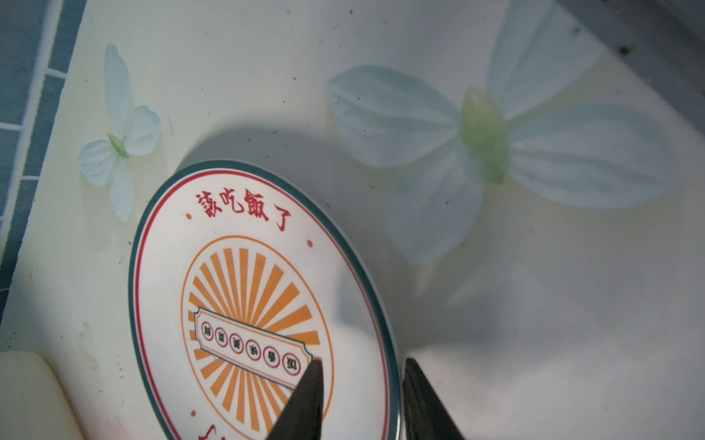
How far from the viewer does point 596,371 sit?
0.081 metres

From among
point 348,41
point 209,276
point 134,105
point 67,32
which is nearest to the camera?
point 348,41

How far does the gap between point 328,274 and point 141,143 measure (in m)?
0.167

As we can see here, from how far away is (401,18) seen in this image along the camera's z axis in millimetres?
95

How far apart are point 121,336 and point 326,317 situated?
0.214m

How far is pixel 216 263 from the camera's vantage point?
13.9 cm

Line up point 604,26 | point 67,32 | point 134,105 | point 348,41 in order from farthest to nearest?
point 67,32
point 134,105
point 348,41
point 604,26

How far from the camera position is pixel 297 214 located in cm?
10.9

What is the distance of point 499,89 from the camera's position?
84 mm

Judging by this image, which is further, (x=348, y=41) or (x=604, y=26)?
(x=348, y=41)

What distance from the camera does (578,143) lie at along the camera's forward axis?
0.254 feet

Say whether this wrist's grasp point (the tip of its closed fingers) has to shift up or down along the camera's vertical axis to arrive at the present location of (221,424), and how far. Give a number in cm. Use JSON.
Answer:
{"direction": "down", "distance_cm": 6.2}

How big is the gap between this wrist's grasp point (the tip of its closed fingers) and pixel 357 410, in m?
0.030

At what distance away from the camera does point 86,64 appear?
0.189 meters

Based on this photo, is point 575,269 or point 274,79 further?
point 274,79

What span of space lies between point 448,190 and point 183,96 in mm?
161

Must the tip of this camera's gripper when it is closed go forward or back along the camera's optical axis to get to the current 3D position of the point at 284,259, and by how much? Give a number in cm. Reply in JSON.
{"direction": "forward", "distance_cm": 2.4}

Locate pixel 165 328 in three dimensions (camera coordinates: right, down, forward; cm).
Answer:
(-12.9, 6.2, 16.6)

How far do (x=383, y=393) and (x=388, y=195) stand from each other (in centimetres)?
7.6

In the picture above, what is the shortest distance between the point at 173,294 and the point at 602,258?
21.5 centimetres

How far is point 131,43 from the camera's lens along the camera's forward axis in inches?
6.43

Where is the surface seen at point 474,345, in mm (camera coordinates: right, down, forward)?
(45, 42, 96)

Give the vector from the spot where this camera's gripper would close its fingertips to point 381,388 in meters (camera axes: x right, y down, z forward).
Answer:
(0.011, 0.011, 0.009)

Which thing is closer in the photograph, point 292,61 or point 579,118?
point 579,118

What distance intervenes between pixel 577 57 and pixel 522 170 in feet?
0.109

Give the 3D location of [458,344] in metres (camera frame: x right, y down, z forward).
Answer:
(0.040, 0.042, 0.098)

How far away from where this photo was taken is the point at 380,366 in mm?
102
